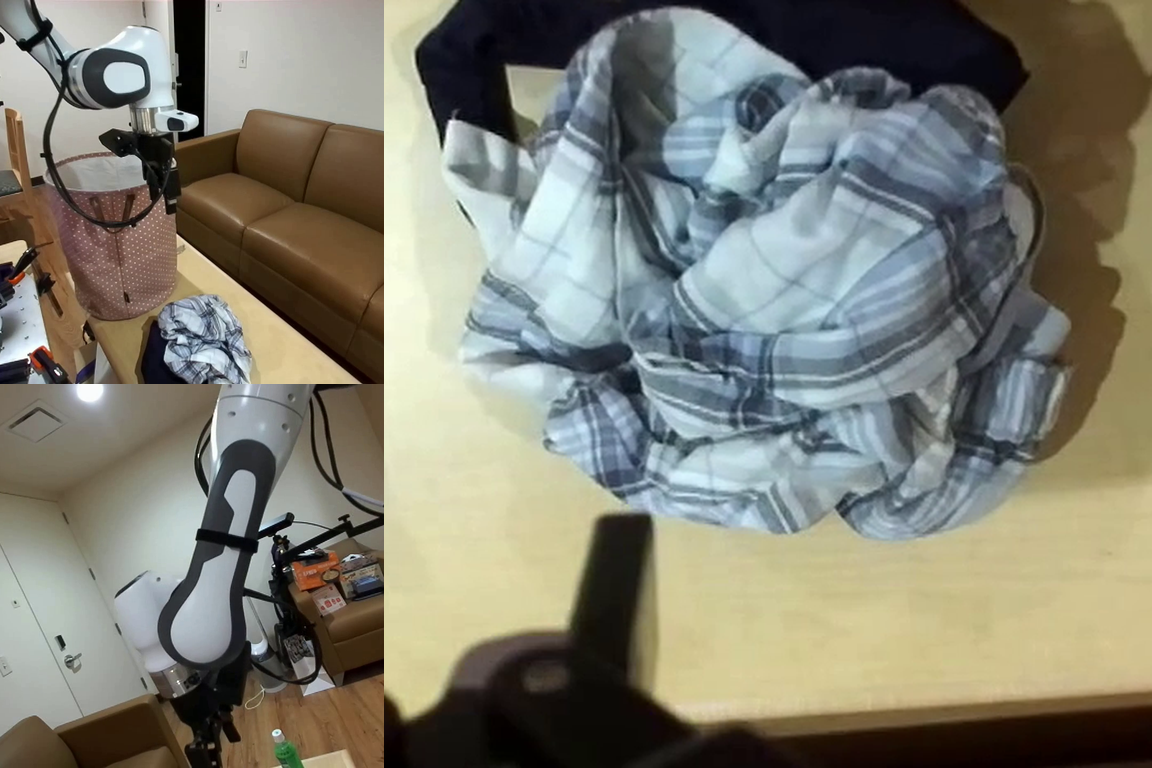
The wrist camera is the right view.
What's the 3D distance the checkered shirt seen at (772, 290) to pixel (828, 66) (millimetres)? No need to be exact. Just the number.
101
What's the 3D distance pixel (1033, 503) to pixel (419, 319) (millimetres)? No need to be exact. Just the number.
347
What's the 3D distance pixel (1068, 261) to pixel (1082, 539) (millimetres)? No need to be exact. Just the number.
155
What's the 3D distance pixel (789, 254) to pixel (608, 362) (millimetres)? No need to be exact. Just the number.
152
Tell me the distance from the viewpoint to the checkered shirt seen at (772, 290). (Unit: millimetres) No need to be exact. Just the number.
500
